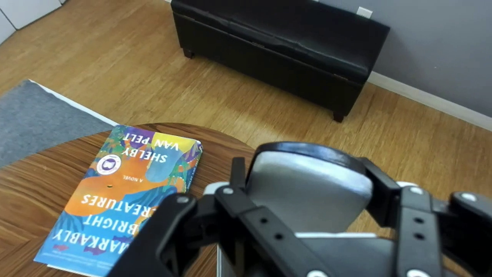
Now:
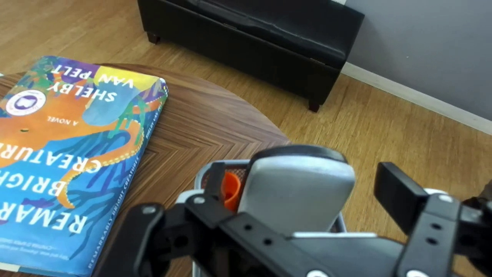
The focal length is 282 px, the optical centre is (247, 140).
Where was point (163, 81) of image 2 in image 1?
[199, 142]
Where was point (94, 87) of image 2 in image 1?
[152, 151]
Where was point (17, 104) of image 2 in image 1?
[103, 165]
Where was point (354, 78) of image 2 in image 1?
[380, 87]
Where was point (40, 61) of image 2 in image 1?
[115, 130]
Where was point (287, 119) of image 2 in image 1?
[312, 130]
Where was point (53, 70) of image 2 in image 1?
[124, 138]
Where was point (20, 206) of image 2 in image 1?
[112, 241]
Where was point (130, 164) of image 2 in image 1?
hidden
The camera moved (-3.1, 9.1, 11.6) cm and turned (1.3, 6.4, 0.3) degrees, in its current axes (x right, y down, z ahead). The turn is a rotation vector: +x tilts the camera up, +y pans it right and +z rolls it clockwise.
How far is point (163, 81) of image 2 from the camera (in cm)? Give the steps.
Match in image 1: (199, 142)
Lens distortion: small
With the camera's turn undone = (199, 142) rotated by (-1.3, -6.4, -0.3) degrees = (166, 149)
Shift in y = 149 − 81 = 68 px
Pixels from centre = 149 − 140 = 9 px
Depth = (focal length × move down − pixels from centre × move ahead) ÷ shift = (282 × 9.1 − 9 × 11.6) ÷ 68 = (2566.2 − 104.4) ÷ 68 = 2461.8 ÷ 68 = 36.2 cm
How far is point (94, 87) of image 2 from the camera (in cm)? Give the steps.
Match in image 1: (152, 151)
Lens distortion: small
With the camera's turn undone = (152, 151) rotated by (-1.3, -6.4, -0.3) degrees = (115, 159)
Shift in y = 159 − 87 = 72 px
Pixels from centre = 159 − 140 = 19 px
Depth = (focal length × move down − pixels from centre × move ahead) ÷ shift = (282 × 9.1 − 19 × 11.6) ÷ 72 = (2566.2 − 220.4) ÷ 72 = 2345.8 ÷ 72 = 32.6 cm
